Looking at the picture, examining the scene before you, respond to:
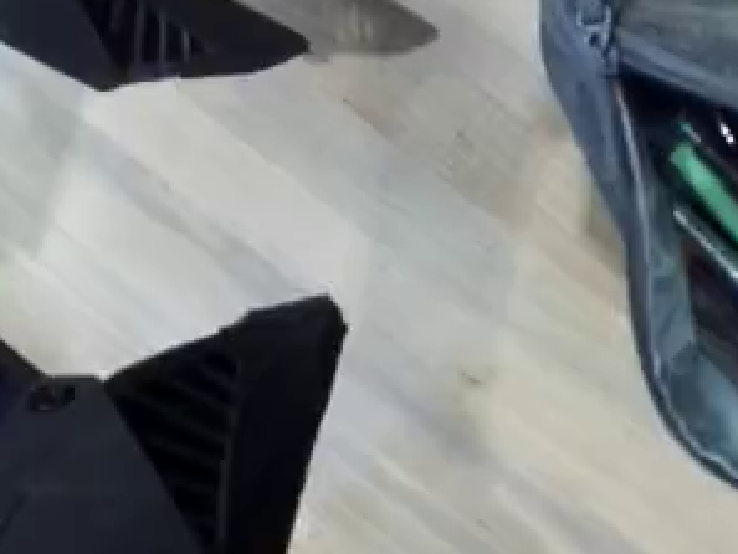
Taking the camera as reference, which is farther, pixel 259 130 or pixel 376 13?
pixel 259 130

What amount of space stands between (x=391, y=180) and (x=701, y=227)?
0.150m

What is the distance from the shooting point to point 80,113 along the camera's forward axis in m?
0.495

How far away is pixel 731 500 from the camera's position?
392mm

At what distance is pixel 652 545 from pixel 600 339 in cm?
10.5

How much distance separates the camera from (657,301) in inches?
11.69

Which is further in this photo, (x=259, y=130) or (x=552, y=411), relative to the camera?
(x=259, y=130)

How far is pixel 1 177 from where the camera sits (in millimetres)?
533

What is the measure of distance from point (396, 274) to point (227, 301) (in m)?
0.099

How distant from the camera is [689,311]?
31.5 cm

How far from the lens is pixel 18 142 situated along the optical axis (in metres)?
0.520

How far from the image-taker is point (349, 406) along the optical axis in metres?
0.473

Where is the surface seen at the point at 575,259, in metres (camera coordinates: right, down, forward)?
(0.091, -0.008, 0.394)

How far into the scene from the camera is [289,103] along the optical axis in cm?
43.8

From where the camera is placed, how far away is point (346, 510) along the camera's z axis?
0.493 meters

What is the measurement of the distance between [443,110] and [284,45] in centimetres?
10.5

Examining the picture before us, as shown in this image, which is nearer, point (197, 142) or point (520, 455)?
point (520, 455)

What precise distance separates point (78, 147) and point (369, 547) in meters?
0.257

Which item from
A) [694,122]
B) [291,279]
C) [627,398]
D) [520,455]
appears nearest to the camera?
[694,122]

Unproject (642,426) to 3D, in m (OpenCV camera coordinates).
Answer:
(0.124, 0.068, 0.402)

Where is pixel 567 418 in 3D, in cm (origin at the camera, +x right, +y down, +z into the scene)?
(9.3, 6.7, 41.8)

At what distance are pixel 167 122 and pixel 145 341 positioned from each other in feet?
0.403

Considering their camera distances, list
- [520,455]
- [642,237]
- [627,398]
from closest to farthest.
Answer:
[642,237] → [627,398] → [520,455]
